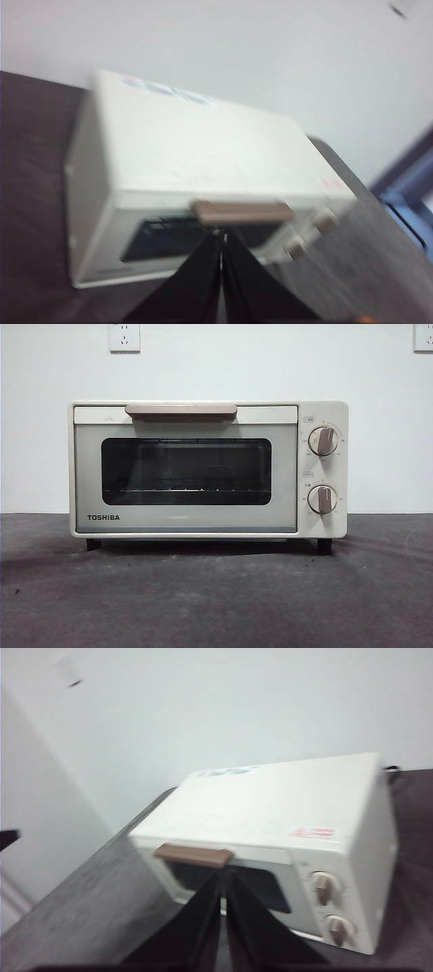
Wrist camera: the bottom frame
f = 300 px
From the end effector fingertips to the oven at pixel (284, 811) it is 11 in.
